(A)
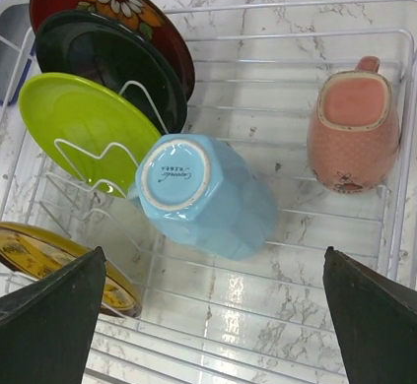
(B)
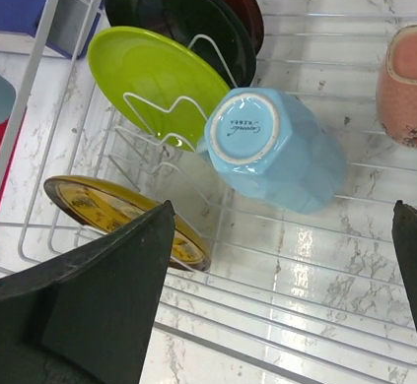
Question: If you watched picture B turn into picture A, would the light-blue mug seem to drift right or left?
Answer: left

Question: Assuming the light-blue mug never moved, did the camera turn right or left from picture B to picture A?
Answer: right

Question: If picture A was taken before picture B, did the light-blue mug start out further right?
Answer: no

